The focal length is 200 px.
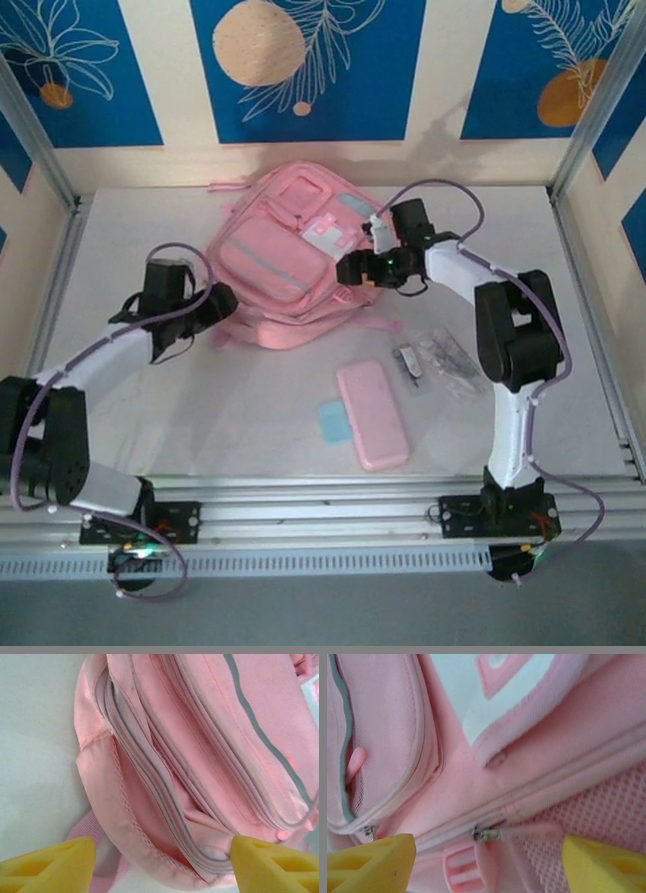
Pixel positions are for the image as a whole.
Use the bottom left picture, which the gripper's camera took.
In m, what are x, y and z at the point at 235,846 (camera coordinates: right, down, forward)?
(0.035, 0.033, 0.088)

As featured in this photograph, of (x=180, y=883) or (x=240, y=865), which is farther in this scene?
(x=180, y=883)

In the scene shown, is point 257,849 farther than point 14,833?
No

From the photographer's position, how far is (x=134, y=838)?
132 mm

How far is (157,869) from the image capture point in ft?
0.452

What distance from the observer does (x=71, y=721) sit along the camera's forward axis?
0.161 metres

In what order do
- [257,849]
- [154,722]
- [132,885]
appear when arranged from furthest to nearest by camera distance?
[132,885]
[154,722]
[257,849]

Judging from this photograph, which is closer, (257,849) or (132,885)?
(257,849)

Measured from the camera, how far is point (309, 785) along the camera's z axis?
0.646ft

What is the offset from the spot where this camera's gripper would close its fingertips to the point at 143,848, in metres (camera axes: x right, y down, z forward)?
(-0.013, 0.017, 0.040)

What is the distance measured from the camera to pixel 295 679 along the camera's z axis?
8.07 inches

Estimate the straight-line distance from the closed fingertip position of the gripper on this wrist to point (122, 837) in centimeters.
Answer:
4.8

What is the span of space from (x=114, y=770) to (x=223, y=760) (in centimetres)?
7.7

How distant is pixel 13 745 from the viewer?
13.9cm

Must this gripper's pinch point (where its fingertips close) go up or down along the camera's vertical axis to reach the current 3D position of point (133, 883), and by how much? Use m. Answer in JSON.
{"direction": "down", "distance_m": 0.064}

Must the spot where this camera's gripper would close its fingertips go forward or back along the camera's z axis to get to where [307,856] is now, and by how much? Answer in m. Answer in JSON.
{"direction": "back", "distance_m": 0.024}

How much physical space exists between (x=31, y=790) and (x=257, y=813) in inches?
6.82

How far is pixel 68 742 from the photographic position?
158mm

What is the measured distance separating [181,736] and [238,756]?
4.2cm

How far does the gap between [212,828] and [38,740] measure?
14.6 cm

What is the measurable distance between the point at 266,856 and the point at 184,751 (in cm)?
8.2

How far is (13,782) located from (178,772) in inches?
4.60

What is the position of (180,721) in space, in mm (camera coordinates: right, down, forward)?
(15, -37, 137)

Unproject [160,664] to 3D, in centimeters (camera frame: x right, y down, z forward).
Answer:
(0.1, -7.5, 13.3)

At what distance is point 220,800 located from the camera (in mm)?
145

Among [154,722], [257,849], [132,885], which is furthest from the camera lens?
[132,885]

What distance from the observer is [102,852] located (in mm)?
162
